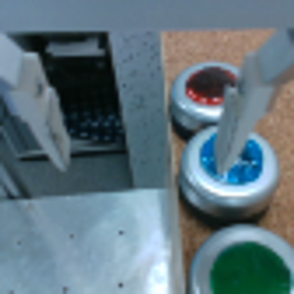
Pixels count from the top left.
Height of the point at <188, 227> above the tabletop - 0.000 m
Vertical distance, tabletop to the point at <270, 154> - 0.037 m
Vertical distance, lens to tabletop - 0.247 m
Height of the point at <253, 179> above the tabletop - 0.038 m
